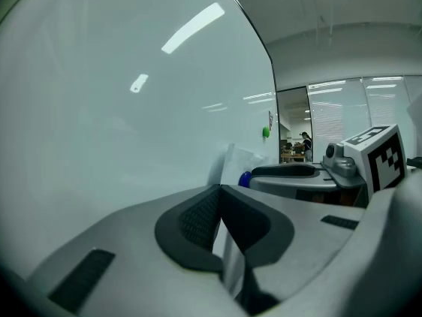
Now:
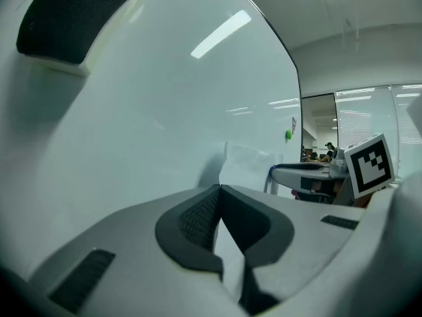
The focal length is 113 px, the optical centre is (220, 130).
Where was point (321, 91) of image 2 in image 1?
[295, 84]
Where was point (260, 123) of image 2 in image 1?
[230, 122]
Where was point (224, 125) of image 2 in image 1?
[162, 132]
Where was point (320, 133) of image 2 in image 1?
[293, 124]
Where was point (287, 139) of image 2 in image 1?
[264, 137]
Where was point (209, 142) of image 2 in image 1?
[136, 166]
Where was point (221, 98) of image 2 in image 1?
[157, 88]
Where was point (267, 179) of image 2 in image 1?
hidden
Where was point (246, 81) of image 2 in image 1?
[206, 63]
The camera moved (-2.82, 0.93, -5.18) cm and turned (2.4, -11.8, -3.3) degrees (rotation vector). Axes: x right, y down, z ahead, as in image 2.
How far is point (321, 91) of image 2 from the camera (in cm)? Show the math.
Match in image 1: (295, 84)
Lens distortion: too large to triangulate
Estimated depth ≈ 176.0 cm
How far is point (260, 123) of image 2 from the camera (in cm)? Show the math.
Match in image 1: (230, 122)
Lens distortion: small
Without the rotation = (230, 122) rotated by (-2.4, 11.8, 3.3) degrees = (255, 128)
Disparity in x = 255 - 260 = -5 px, too small to triangulate
Estimated depth ≈ 18.9 cm
